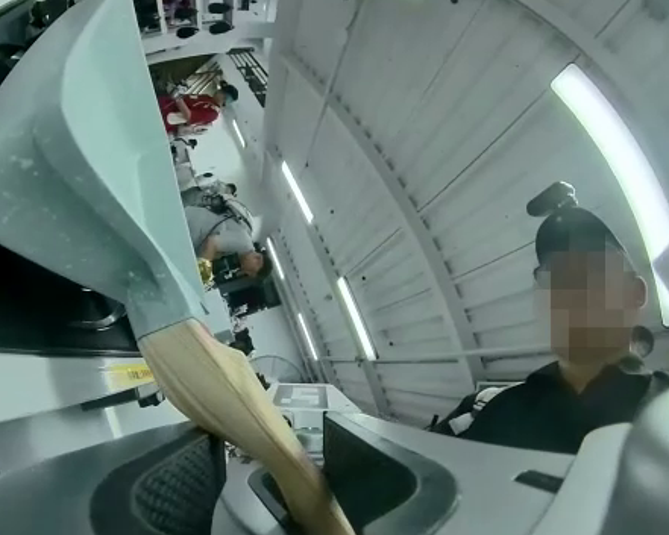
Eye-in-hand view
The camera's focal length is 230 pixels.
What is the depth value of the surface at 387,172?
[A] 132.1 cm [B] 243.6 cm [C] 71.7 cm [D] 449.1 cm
B
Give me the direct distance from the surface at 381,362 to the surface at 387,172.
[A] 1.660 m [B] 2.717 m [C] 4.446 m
B
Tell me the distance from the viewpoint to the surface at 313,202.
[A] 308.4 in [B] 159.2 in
B
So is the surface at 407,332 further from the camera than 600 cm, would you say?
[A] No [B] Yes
A
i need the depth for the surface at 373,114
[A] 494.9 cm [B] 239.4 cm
B
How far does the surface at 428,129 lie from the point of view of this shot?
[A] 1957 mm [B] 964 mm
A
